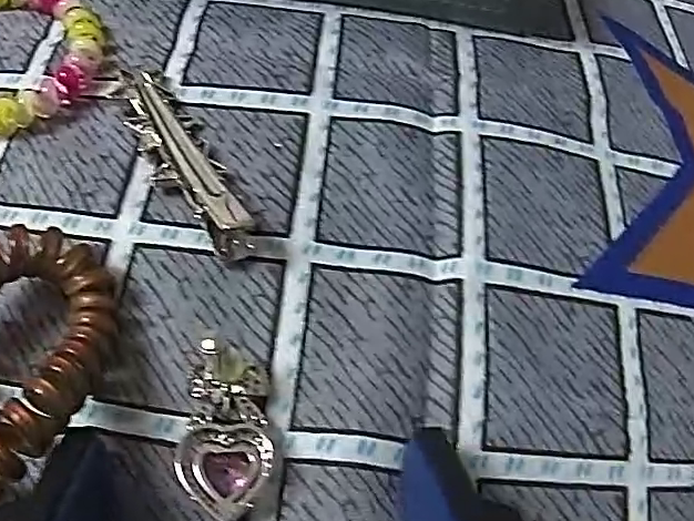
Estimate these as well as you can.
Question: Is the heart pendant less or more of a hazard to an arm working on the right side of the view than to one on the left?
Answer: Less.

Question: If the photo were rotated 360 degrees, which side would the heart pendant end up on, right or left?
Answer: Left.

